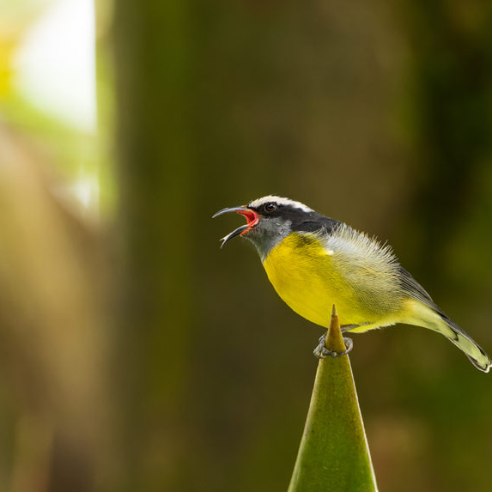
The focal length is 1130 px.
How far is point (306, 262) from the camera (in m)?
0.39
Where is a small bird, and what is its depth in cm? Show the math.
Location: (341, 275)
Endpoints: (220, 210), (490, 362)
Size in the image = √((490 - 220)² + (362 - 210)²) = 310 px
Physical size ≈ 10.6 cm
Distance = focal length · physical size / size in the image = 1130 · 10.6 / 310 = 38.6 cm
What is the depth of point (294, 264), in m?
0.39
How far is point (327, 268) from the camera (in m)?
0.39
